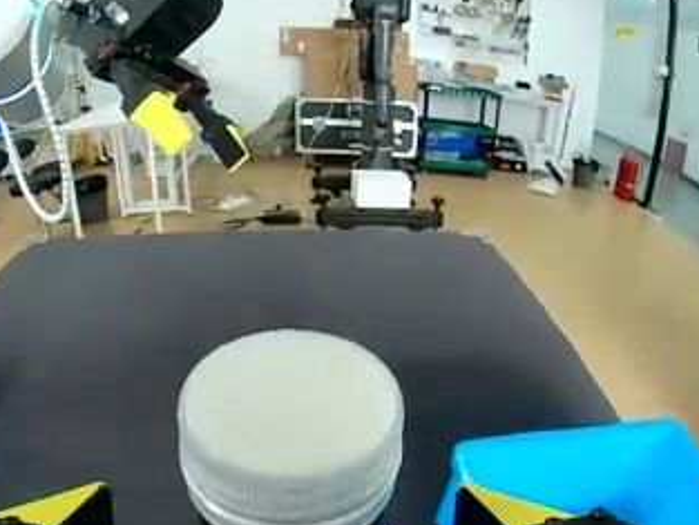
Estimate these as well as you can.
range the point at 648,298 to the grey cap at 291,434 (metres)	2.7
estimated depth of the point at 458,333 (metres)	0.4
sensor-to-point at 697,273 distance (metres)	2.6
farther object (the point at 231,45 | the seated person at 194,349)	Not visible.
